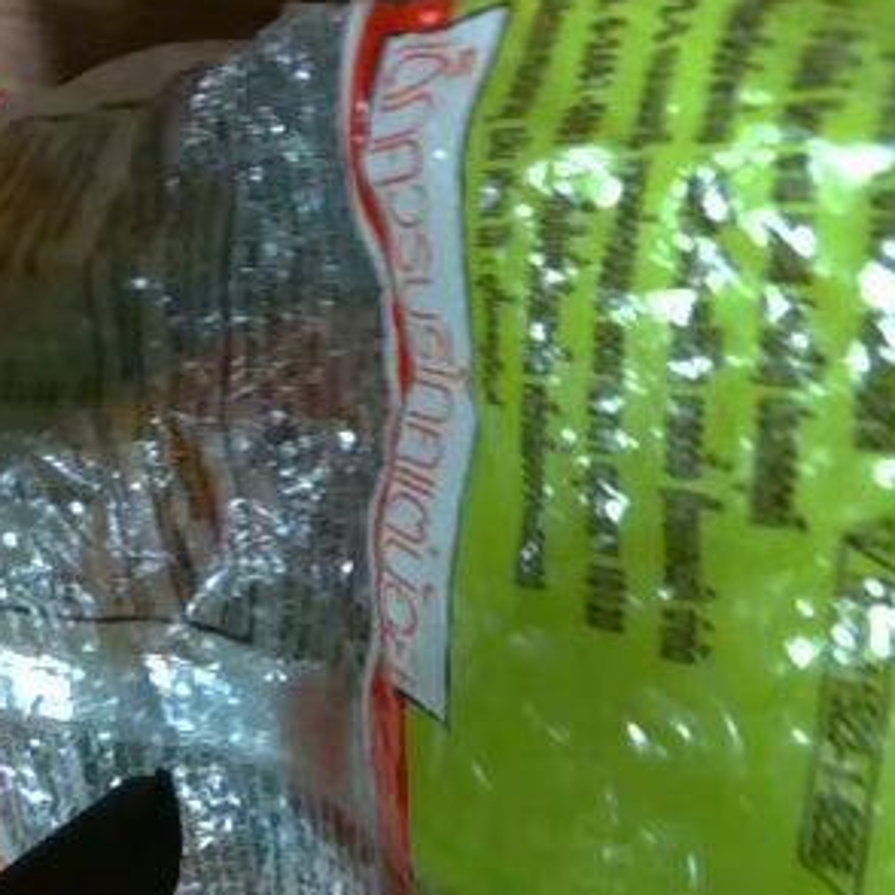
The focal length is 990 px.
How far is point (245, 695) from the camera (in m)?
0.101
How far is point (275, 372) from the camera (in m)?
0.092
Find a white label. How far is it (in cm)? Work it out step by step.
Pixel: (433, 65)
Opposite edges: (389, 661), (435, 32)
Size in pixels = sqrt((435 - 389)**2 + (661 - 32)**2) = 631 px
Physical size ~ 5.2 cm
Distance = focal length * physical size / size in pixels = 990 * 5.2 / 631 = 8.2 cm
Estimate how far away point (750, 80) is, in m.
0.065
